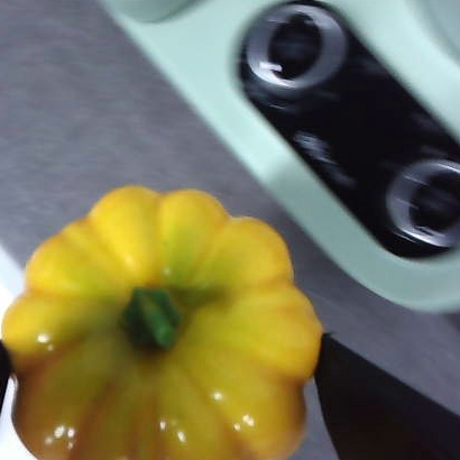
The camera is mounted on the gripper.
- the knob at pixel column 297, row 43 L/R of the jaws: right
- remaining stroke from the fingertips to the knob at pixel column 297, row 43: 11.3 cm
